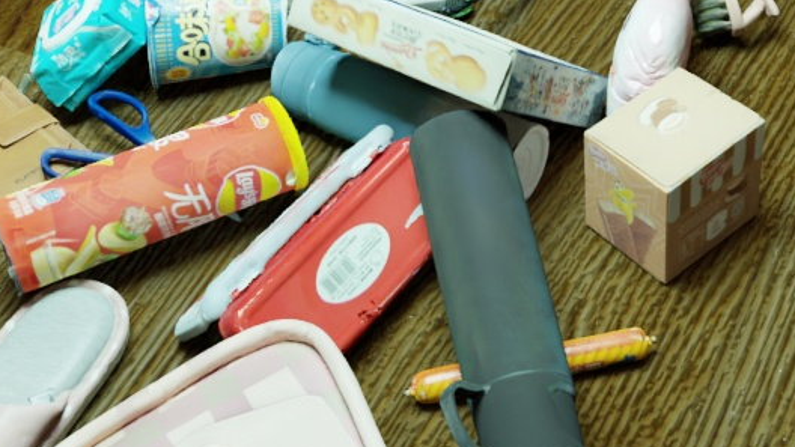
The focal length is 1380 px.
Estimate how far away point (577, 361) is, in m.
0.87
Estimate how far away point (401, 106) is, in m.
0.99
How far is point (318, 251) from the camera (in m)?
0.90
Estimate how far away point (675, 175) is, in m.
0.90
